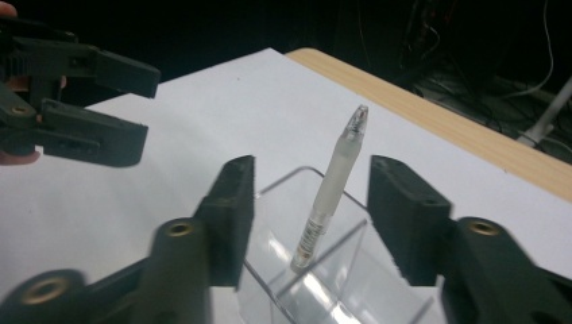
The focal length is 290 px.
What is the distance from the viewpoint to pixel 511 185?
284 millimetres

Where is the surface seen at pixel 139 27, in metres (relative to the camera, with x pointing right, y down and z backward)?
(-0.283, -0.260, -0.565)

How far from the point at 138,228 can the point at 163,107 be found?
188 mm

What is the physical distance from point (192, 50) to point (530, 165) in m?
0.646

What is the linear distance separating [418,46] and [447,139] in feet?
4.875

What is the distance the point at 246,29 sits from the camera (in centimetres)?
74.7

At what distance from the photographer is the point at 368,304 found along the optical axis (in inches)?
7.96

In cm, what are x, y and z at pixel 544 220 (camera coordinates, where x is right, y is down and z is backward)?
(22.6, 5.2, -25.4)

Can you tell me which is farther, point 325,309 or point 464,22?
point 464,22

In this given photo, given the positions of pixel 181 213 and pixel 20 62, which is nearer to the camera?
pixel 20 62

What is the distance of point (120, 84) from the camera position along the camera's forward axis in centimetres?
21.2

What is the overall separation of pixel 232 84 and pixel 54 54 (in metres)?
0.267

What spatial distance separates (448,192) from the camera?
0.278m

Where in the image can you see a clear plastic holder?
(317, 269)

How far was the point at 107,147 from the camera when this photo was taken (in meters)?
0.136

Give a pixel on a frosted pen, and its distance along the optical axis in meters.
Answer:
(333, 185), 0.119 meters

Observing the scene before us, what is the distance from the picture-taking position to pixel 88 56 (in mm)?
191

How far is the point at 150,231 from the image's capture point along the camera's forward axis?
0.246 meters

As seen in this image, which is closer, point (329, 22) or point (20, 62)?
point (20, 62)
